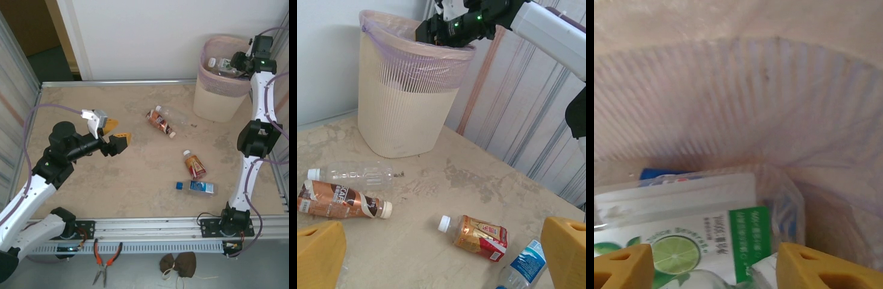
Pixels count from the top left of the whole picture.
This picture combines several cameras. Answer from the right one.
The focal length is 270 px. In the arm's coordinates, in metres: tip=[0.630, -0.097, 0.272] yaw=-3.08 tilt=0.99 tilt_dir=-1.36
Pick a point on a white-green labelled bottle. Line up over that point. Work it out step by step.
White-green labelled bottle: at (678, 236)
Where the gripper would land: (735, 269)
Error right in the image ≈ -0.024 m
Error up in the image ≈ 0.014 m
Image right, in the arm's axes = (cos(yaw), sin(yaw)) = (cos(-3.08), sin(-3.08)) = (-0.998, -0.062)
Image up, in the arm's axes = (-sin(yaw), cos(yaw)) = (0.062, -0.998)
Move = error right * image right + error up * image up = -0.024 * (-0.998, -0.062) + 0.014 * (0.062, -0.998) = (0.025, -0.012) m
New position = tip + move = (0.630, -0.097) + (0.025, -0.012) = (0.655, -0.109) m
Length of the move = sqrt(0.025^2 + (-0.012)^2) = 0.028 m
Lined up already (within 0.02 m)? 0.028 >= 0.02, so no
